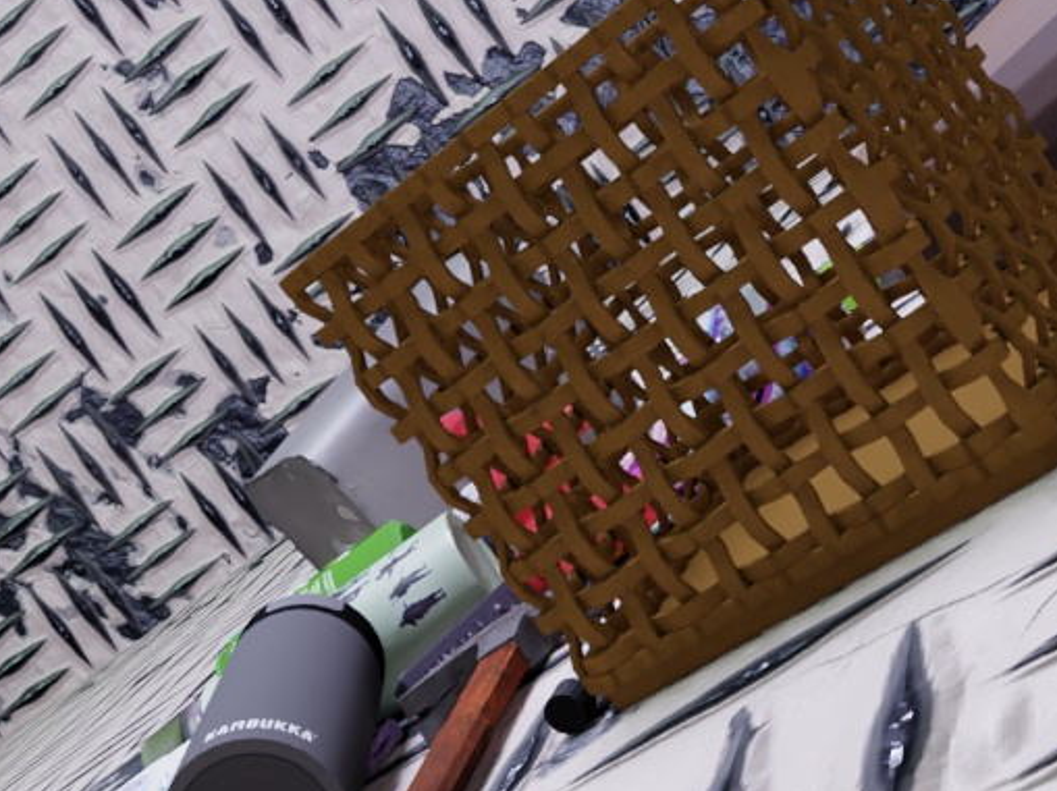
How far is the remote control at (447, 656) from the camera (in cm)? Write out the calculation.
Opposite edges: (400, 712), (517, 599)
True size across the view ≈ 8.6 cm
Size in the image = √((517 − 400)² + (712 − 599)²) = 163 px
Focal length ≈ 1910 px
Depth = focal length × true size / size in the image = 1910 × 8.6 / 163 = 100.8 cm
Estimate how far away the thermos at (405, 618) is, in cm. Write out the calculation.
Opposite edges: (148, 764), (461, 517)
True size across the view ≈ 22.7 cm
Size in the image = √((461 − 148)² + (764 − 517)²) = 399 px
Depth = focal length × true size / size in the image = 1910 × 22.7 / 399 = 108.7 cm
